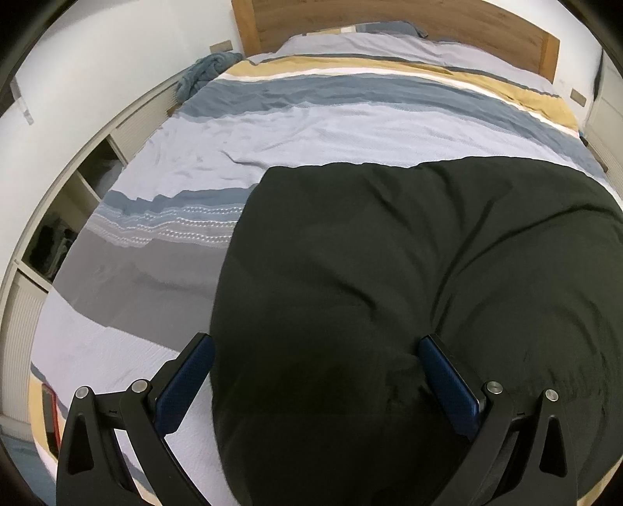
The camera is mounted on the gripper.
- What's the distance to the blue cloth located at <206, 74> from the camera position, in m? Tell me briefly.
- 0.863m from the camera.
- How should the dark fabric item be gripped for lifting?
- Pinch a fold or edge
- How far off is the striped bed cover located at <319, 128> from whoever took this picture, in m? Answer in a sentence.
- I'd say 0.402m.
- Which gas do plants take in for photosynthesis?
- Carbon dioxide
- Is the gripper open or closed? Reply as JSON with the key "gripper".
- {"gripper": "open"}
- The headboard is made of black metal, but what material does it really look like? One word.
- Wood
